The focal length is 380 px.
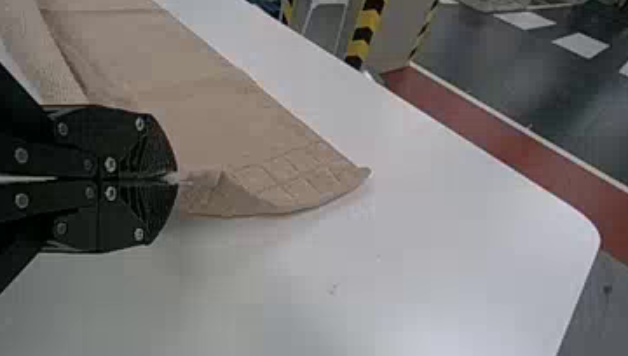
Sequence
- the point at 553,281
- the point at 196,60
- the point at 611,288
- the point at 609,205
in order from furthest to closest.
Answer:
the point at 609,205
the point at 611,288
the point at 196,60
the point at 553,281

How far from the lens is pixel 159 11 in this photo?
545 mm

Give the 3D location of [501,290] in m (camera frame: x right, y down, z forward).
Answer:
(0.152, 0.091, 0.310)

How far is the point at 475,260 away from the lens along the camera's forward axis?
0.328m

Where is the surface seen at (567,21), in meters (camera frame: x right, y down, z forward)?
(5.006, -3.089, 7.533)

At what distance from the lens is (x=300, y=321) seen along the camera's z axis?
0.796ft

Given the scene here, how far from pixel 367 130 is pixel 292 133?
9.8cm

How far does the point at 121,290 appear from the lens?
228mm

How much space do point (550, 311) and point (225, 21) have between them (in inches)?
22.21

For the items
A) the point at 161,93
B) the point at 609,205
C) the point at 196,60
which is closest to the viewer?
the point at 161,93

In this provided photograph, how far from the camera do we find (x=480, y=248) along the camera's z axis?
34.3cm

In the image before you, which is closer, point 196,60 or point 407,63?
point 196,60

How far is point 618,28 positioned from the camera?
29.144 ft

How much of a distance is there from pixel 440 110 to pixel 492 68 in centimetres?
156.3

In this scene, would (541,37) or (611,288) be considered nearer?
(611,288)

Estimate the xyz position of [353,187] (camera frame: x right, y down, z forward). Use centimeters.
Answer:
(3.7, 0.9, 35.9)

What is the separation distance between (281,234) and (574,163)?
2.845m

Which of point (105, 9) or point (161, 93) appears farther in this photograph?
point (105, 9)

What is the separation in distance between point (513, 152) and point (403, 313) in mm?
2451

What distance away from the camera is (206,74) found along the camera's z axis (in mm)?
456

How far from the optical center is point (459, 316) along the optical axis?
0.280 metres

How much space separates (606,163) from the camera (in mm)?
2683

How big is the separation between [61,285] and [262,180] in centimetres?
16.8
